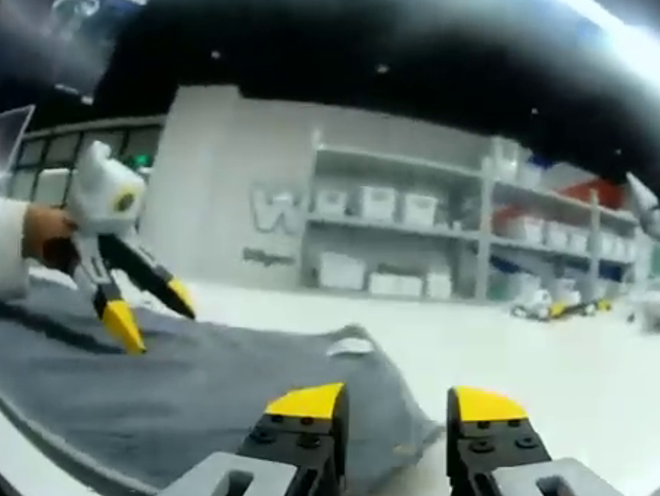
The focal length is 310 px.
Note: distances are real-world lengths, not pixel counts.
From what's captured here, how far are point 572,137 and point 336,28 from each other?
9.847 feet

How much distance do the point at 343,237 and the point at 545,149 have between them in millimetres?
2894

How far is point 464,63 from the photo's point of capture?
224.8 centimetres

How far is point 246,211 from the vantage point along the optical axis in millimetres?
2890

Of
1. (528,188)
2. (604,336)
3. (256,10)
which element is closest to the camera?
(604,336)

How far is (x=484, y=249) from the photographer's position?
7.526 feet

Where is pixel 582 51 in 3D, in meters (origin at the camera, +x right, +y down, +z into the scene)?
(2.044, -1.735, 1.554)

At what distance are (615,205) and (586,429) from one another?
16.314ft

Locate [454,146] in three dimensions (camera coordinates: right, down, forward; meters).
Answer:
(1.353, -1.150, 3.106)

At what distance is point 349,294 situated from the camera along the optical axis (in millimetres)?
2422

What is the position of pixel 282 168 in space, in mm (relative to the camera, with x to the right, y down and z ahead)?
(-482, -779, 2955)

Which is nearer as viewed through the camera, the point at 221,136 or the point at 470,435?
the point at 470,435

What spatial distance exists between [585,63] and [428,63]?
4.978ft

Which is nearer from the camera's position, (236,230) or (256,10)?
(256,10)

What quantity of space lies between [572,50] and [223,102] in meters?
3.332

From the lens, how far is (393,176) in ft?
9.250

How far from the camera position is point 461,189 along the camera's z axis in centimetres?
283.5

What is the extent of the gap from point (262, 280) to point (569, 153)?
407.7 cm

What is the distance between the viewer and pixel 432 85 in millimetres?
2648

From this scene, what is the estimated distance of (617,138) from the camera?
2.375m

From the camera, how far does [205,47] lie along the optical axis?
238.1 centimetres

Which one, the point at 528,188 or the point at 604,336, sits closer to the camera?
the point at 604,336

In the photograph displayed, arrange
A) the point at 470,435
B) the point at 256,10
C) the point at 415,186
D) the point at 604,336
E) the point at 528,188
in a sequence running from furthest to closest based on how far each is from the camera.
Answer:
the point at 415,186
the point at 528,188
the point at 256,10
the point at 604,336
the point at 470,435
